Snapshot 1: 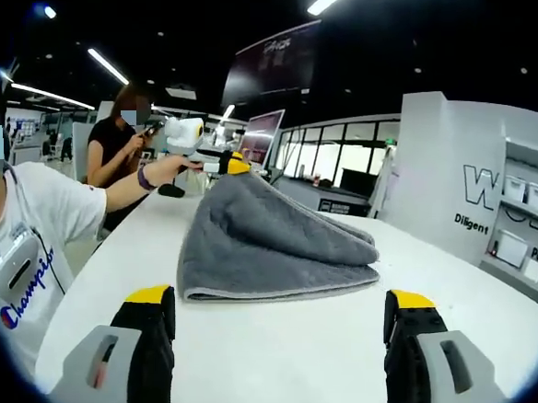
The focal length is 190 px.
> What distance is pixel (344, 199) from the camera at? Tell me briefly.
Roughly 250.0 cm.
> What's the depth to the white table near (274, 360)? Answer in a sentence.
It's roughly 14.0 cm from the lens.
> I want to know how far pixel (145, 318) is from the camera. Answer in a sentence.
It's roughly 6.9 cm from the lens.
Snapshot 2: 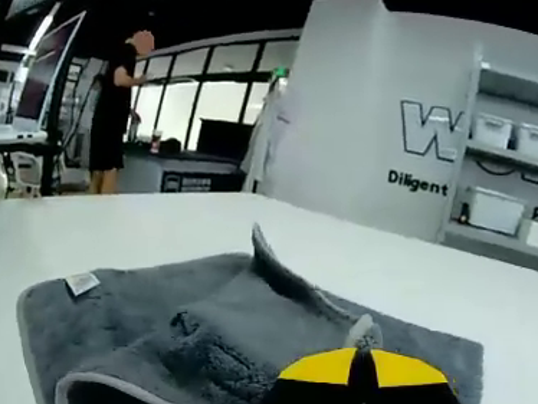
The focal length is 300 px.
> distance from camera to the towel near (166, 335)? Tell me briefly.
About 21.1 cm.
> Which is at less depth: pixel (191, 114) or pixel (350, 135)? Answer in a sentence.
Pretty sure it's pixel (350, 135).
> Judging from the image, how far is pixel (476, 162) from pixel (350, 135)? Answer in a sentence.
My estimate is 112.0 cm.
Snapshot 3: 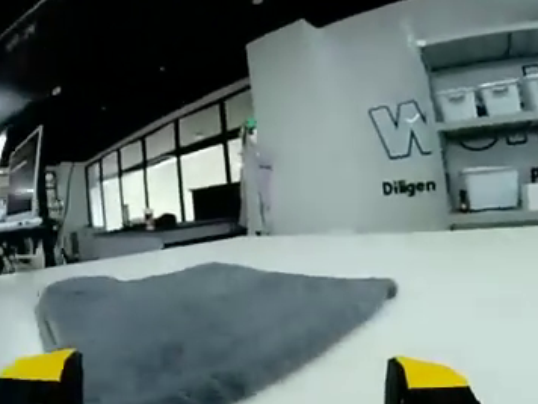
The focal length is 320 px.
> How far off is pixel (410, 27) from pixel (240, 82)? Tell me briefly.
Just about 275.2 cm.
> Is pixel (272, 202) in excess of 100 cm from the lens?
Yep
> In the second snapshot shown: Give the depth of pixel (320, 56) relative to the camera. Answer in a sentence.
I'd estimate 262.2 cm.
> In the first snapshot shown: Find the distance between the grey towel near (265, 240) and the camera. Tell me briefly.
Estimated at 33.6 cm.
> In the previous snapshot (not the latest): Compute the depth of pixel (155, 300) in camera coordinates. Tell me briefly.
Depth: 26.9 cm.
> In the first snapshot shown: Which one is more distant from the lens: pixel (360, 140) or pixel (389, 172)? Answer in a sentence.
That's pixel (360, 140).
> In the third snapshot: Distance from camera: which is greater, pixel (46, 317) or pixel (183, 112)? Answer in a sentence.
Pixel (183, 112) is the farther one.
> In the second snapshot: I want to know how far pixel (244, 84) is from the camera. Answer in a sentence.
Pixel (244, 84) sits about 407.8 cm away.
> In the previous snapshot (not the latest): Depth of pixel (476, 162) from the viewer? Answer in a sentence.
Pixel (476, 162) sits about 200.3 cm away.
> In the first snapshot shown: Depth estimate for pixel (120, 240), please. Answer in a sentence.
It's roughly 26.9 cm from the lens.
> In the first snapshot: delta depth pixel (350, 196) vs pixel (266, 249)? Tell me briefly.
Just about 220.3 cm.
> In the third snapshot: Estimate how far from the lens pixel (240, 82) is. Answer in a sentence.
I'd say 412.9 cm.
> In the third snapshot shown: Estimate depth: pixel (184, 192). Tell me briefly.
498.1 cm.
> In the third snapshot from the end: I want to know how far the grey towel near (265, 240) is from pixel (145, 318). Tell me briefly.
approx 27.3 cm
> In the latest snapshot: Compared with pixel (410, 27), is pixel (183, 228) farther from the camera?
Yep
